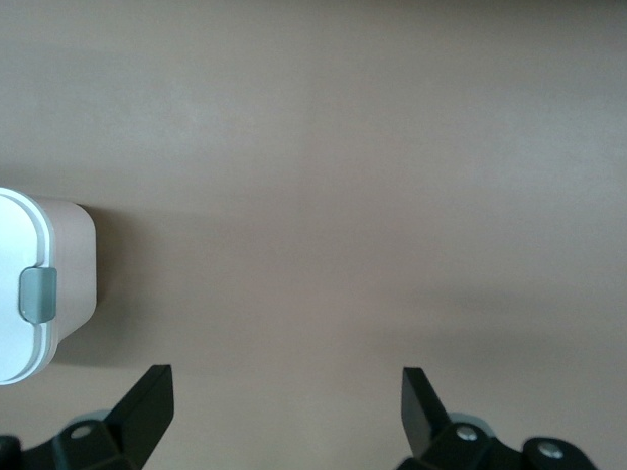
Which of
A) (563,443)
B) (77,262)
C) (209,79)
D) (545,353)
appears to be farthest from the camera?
(545,353)

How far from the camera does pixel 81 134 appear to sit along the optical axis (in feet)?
1.911

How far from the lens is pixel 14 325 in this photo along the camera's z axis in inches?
18.13

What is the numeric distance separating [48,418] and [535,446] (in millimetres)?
779

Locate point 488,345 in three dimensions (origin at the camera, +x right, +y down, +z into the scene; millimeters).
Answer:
(275, 174, 606)

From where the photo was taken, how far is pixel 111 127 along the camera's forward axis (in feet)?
1.902

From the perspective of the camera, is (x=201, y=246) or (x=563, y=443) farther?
(x=201, y=246)

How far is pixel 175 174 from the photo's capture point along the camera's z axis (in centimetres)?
58.6

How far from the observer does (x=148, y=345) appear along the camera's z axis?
62.3 cm

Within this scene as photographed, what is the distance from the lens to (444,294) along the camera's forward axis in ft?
1.960

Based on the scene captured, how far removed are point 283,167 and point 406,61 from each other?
0.234 meters

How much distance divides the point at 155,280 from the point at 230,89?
12.30 inches

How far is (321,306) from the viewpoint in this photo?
1.989 feet

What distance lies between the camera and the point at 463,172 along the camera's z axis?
1.881 ft

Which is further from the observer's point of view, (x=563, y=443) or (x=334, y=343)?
(x=334, y=343)

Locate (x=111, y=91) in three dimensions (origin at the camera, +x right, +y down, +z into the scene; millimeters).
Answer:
(-297, -211, 573)

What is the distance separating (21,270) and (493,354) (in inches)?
25.92

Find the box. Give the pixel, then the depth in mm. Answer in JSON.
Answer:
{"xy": [69, 275], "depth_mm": 508}
